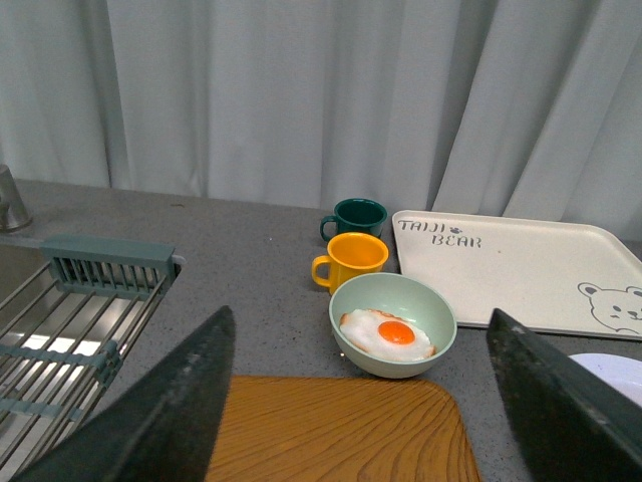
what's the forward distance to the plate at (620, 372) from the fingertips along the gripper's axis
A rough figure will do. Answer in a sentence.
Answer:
Along the gripper's pointing direction, the plate at (620, 372) lies ahead of the fingertips by 0.21 m.
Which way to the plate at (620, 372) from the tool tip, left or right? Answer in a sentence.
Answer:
Horizontally, the plate at (620, 372) is offset from the gripper to the right.
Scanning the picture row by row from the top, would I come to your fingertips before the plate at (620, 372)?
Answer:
Yes.
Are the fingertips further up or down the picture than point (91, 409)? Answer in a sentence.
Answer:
The fingertips are further up in the picture.
